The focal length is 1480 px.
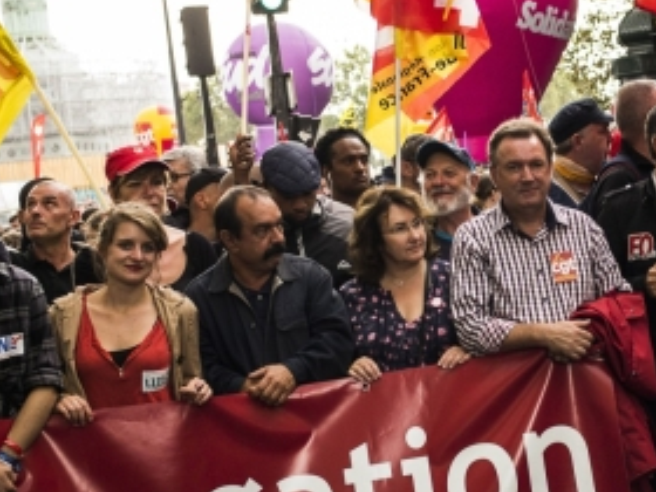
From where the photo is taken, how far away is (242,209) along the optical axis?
16.7ft

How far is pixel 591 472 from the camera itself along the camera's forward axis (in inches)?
194

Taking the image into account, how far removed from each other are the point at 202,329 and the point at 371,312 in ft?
1.89

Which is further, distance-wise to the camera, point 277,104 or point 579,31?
point 579,31

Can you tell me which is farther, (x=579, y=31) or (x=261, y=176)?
(x=579, y=31)

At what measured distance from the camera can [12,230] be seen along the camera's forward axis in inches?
443

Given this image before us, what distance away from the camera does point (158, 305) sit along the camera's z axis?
16.6 feet

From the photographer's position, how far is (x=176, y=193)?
9623 millimetres

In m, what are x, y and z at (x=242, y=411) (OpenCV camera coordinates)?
(-0.27, 0.53, 4.84)

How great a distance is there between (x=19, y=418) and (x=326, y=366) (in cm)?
99

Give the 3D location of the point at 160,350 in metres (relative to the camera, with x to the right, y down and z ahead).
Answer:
(-0.55, 0.34, 4.99)

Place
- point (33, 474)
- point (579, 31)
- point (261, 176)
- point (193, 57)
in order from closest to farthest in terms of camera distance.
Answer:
1. point (33, 474)
2. point (261, 176)
3. point (193, 57)
4. point (579, 31)

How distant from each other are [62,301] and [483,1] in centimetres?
754

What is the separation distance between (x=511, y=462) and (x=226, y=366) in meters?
1.01

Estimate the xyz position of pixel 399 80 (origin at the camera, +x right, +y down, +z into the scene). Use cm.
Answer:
(33, -77, 689)

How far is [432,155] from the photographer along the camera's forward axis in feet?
21.1

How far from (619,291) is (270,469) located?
134 cm

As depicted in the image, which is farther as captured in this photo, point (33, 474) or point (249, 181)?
point (249, 181)

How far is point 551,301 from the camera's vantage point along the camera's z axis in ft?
16.5

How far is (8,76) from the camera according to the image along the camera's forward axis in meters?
6.33

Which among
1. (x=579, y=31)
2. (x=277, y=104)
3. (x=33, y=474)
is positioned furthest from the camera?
(x=579, y=31)

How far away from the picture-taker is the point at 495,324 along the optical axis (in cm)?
494

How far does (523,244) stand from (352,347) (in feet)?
2.25
